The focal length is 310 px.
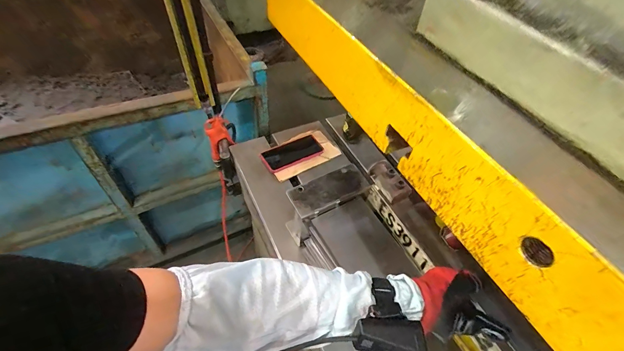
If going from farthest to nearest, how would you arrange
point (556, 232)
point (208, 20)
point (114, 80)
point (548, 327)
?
point (114, 80) → point (208, 20) → point (548, 327) → point (556, 232)

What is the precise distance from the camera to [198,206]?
4.733 ft

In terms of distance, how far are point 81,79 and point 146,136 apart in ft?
3.354

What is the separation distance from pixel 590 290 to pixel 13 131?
114.9 centimetres

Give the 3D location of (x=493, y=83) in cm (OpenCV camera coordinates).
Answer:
(16.7, -8.5, 28.2)

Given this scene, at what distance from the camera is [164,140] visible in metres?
1.076

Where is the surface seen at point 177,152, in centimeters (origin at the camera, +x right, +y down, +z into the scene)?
(-50.9, -8.5, 115.4)

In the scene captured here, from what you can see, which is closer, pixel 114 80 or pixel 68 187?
pixel 68 187

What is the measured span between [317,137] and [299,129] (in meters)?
0.085

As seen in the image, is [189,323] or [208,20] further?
[208,20]

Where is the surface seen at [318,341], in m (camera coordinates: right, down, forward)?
(0.006, 0.173, 0.317)

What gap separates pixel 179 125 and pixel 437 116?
969 millimetres

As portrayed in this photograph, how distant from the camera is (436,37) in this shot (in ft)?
1.063

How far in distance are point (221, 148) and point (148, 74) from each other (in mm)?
1177

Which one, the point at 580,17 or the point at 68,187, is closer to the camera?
the point at 580,17

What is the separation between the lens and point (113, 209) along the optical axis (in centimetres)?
116.1

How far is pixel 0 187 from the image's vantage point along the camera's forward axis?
921 mm

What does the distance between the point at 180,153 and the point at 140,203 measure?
28.0cm

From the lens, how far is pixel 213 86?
94.4 centimetres

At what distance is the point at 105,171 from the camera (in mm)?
1001

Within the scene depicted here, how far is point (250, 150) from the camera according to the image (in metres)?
0.840

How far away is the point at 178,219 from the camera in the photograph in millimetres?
1441

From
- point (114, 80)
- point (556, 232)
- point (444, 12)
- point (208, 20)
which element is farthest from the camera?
point (114, 80)
